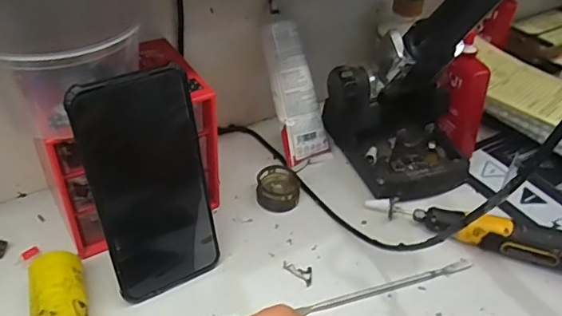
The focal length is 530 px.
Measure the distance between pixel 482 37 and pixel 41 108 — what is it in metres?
0.519

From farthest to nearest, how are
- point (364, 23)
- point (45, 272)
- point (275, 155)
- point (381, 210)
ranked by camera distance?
1. point (364, 23)
2. point (275, 155)
3. point (381, 210)
4. point (45, 272)

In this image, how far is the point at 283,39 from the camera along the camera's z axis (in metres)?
0.487

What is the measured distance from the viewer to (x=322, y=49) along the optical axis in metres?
0.585

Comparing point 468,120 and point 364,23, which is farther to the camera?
point 364,23

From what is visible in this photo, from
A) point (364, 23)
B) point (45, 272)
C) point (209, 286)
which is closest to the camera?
point (45, 272)

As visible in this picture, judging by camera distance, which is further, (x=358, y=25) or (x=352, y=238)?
(x=358, y=25)

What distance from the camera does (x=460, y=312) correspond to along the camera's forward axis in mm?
393

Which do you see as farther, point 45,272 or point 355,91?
point 355,91

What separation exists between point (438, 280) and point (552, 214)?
0.144 m

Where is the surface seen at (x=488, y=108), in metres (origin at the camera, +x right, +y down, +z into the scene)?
(0.220, -0.052, 0.555)

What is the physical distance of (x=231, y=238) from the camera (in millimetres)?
441

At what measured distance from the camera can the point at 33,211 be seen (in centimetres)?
45.3

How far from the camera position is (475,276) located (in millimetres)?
421

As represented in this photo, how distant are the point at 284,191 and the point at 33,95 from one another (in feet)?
0.732

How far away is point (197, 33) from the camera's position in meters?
0.519

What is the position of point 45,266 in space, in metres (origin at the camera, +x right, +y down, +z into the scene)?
(-0.166, 0.077, 0.369)

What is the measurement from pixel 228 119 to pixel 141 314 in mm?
243

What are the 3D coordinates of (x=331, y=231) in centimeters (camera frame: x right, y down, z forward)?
(4.3, 6.3, 44.9)

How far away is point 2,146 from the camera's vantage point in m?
0.437

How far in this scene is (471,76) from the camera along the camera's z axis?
1.601ft

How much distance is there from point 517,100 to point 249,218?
1.005 feet

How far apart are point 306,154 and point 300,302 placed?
0.154 metres
